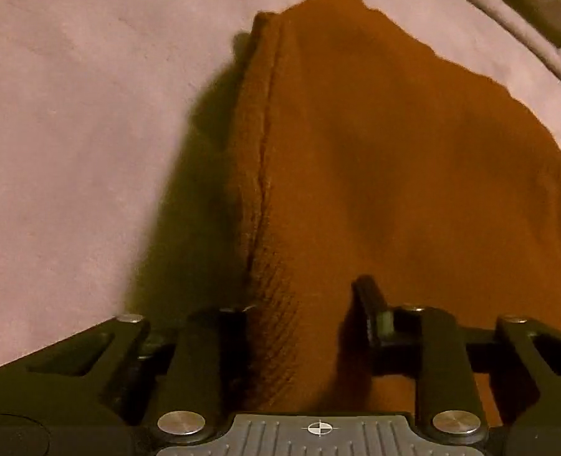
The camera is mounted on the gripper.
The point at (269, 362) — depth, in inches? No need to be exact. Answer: ~4 inches.
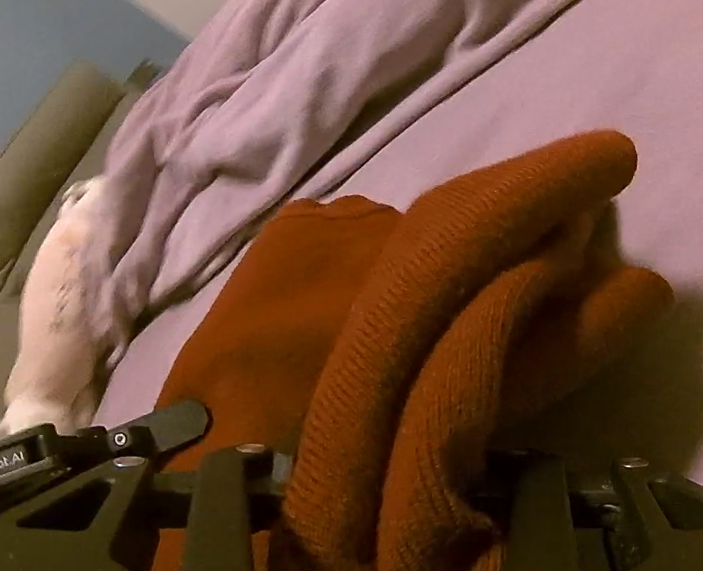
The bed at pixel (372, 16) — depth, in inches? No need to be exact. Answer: ~17 inches.
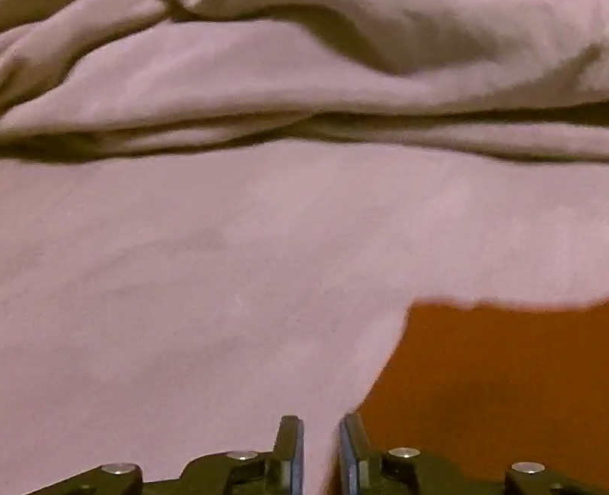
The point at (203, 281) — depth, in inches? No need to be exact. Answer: ~12 inches.
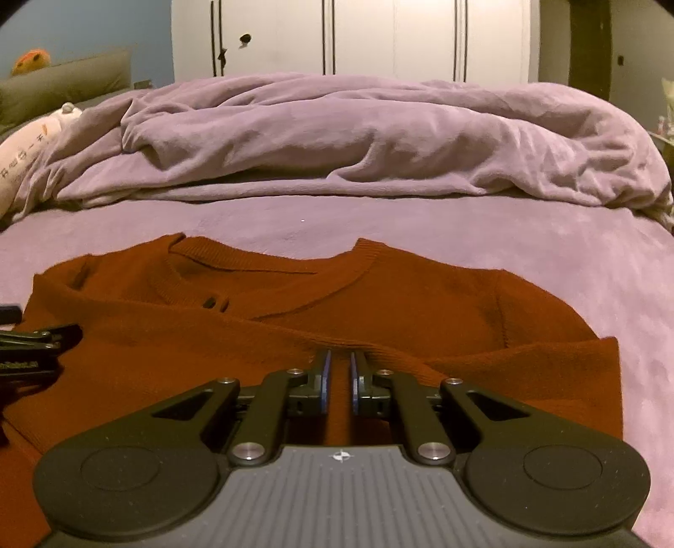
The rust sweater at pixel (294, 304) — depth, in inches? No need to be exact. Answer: ~8 inches.
